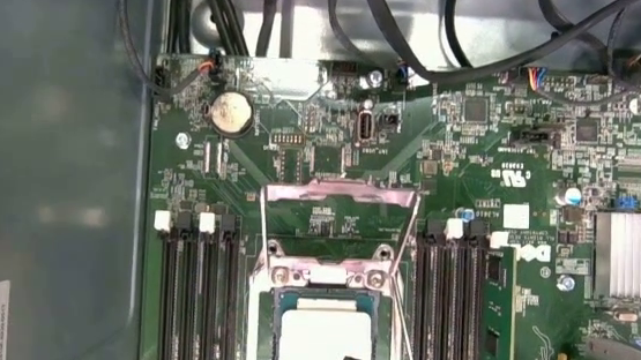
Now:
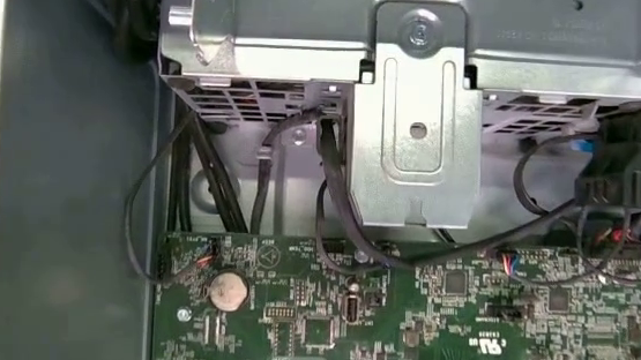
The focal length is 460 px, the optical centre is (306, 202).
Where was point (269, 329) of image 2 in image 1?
[275, 156]
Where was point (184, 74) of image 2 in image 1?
out of view
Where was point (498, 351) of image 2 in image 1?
[522, 183]
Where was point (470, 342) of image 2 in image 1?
[492, 173]
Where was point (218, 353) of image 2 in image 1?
[220, 182]
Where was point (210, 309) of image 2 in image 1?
[212, 135]
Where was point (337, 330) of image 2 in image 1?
[349, 158]
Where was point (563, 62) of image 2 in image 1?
out of view
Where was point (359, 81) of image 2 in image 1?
out of view
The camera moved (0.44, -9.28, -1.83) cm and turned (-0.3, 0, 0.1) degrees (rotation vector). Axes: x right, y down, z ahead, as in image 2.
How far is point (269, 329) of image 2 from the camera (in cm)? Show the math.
Match in image 1: (275, 156)
Lens distortion: small
Corrected for the turn = (275, 156) rotated by (0.3, 0, -0.1) degrees = (275, 154)
Disparity in y = 154 - 329 = -175 px
Pixels from centre = 154 - 202 = -48 px
Depth = (focal length · move down - pixels from centre · move ahead) / disparity = (460 · (-9.28) - (-48) · (-1.83)) / (-175) = (-4268.8 - 87.84) / (-175) = -4356.64 / (-175) = 24.9 cm
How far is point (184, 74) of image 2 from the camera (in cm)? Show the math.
Match in image 1: out of view, so can't triangulate
Depth ≈ 17.2 cm
